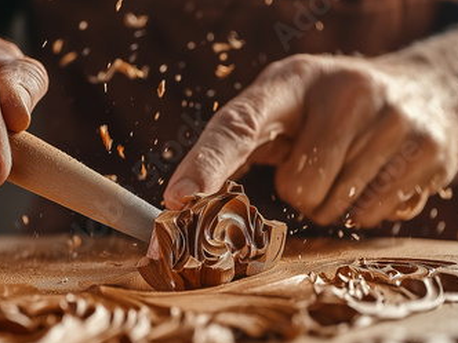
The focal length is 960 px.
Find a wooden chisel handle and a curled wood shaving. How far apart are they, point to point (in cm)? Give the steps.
Wooden chisel handle: at (79, 188), depth ≈ 37.0 cm
Curled wood shaving: at (211, 241), depth ≈ 35.1 cm
Gap across the image ≈ 5.4 cm
Depth gap = 37.0 - 35.1 = 1.9 cm
Distance = √(gap across the image² + depth gap²) = √(5.4² + 1.9²) = 5.7 cm
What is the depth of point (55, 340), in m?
0.290
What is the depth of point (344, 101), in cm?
51.2
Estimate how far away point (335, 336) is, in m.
0.300
